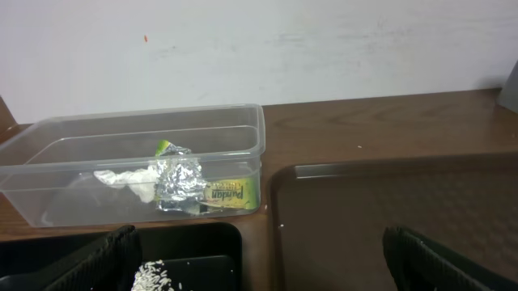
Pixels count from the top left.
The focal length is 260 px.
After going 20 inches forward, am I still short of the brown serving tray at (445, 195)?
no
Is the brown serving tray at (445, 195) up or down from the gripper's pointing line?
down
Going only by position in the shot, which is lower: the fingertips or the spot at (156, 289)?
the spot at (156, 289)
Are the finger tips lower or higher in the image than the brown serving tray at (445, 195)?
lower
